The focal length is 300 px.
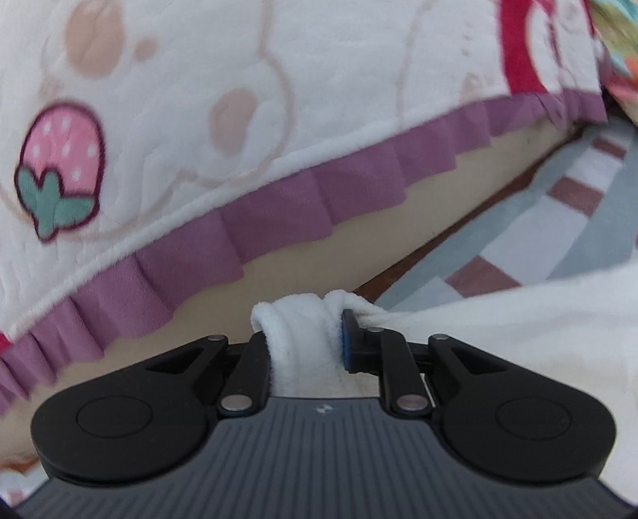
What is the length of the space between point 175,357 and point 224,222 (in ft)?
0.33

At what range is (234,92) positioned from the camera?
5.28 inches

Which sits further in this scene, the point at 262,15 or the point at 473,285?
the point at 473,285

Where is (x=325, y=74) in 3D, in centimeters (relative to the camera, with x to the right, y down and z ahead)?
(0.3, -10.3, 14.6)

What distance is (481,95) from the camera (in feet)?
0.63

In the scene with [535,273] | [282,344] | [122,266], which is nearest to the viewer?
[282,344]

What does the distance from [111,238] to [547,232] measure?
0.36 m

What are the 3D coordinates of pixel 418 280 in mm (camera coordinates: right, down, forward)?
(84, 18, 245)

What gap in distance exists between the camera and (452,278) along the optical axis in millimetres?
238

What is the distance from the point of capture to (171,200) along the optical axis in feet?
0.48

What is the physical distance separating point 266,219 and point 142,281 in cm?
8.5

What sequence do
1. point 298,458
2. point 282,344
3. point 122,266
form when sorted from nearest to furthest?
point 298,458, point 282,344, point 122,266

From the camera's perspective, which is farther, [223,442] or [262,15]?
[262,15]

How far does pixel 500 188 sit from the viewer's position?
11.32 inches

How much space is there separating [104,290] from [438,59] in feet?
0.88

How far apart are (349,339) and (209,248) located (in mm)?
101

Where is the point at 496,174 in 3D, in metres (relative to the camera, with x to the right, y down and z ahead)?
(0.189, -0.089, 0.270)

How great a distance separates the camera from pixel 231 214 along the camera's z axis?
0.547 feet

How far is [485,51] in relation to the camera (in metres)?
0.17

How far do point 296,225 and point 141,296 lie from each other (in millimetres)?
106

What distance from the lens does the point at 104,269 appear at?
147 mm

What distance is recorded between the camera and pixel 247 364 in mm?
81
